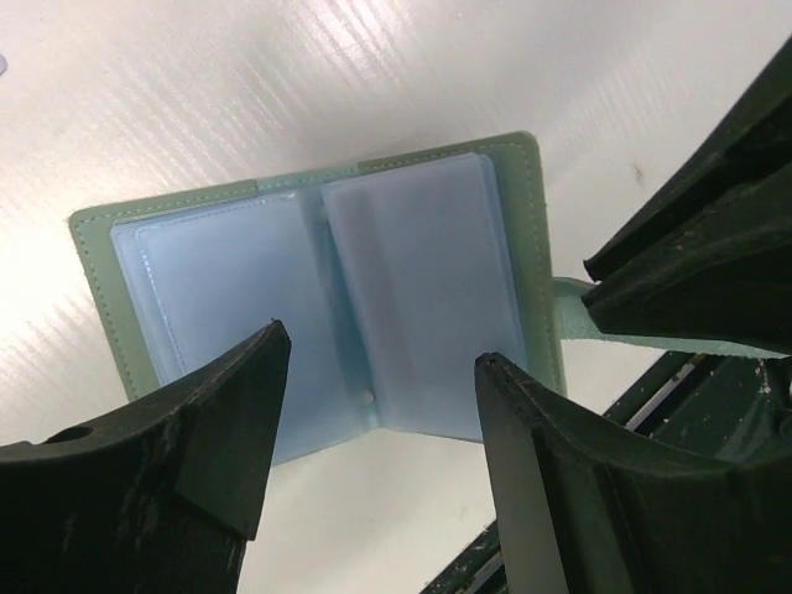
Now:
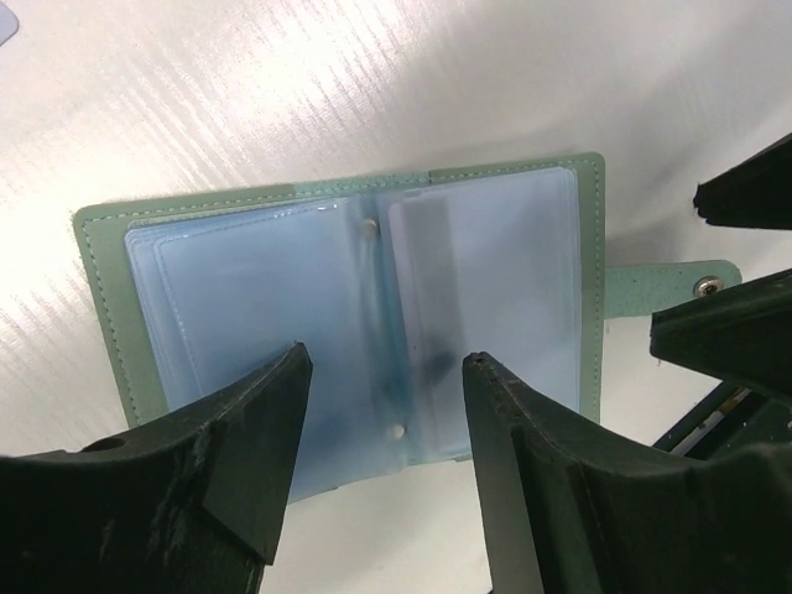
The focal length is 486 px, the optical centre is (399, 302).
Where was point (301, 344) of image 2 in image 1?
[278, 321]
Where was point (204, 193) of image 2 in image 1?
[177, 192]
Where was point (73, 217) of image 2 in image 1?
[68, 219]
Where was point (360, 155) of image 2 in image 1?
[313, 149]
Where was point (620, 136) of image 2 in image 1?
[555, 112]
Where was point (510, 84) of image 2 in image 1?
[445, 74]
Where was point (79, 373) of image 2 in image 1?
[84, 358]
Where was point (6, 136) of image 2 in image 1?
[5, 159]
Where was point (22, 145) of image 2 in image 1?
[19, 165]
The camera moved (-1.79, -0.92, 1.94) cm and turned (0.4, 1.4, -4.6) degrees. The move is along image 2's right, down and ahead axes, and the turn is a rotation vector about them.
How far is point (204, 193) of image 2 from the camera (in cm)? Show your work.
Match in image 1: (177, 192)
Lens distortion: small
Corrected for the turn = (177, 192) rotated by (-0.4, -1.4, 4.6) degrees = (172, 176)
Parallax in x = 172 − 204 = -32 px
Pixels from centre = 172 − 399 = -227 px
Depth = (focal length × move right − pixels from centre × move ahead) ÷ parallax = (486 × (-1.79) − (-227) × 1.94) ÷ (-32) = (-869.94 − (-440.38)) ÷ (-32) = -429.56 ÷ (-32) = 13.4 cm
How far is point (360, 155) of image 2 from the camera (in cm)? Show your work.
Match in image 1: (313, 149)
Lens distortion: small
Corrected for the turn = (313, 149) rotated by (-0.4, -1.4, 4.6) degrees = (313, 145)
Parallax in x = 313 − 360 = -47 px
Pixels from centre = 313 − 399 = -86 px
Depth = (focal length × move right − pixels from centre × move ahead) ÷ parallax = (486 × (-1.79) − (-86) × 1.94) ÷ (-47) = (-869.94 − (-166.84)) ÷ (-47) = -703.1 ÷ (-47) = 15.0 cm
